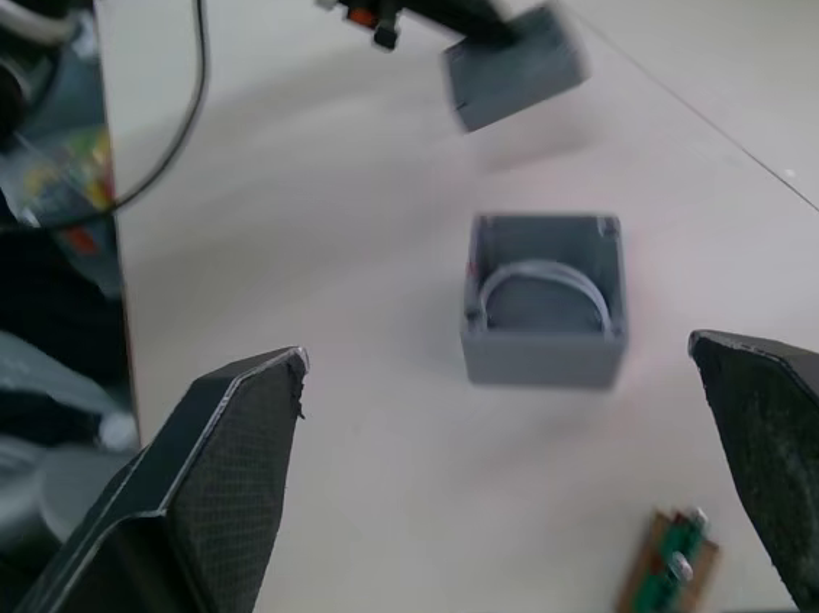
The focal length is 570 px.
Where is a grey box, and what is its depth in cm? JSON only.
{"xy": [497, 81], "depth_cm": 31.4}
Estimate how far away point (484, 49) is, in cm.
32.8
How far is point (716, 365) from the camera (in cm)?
9.6
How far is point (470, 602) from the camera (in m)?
0.218
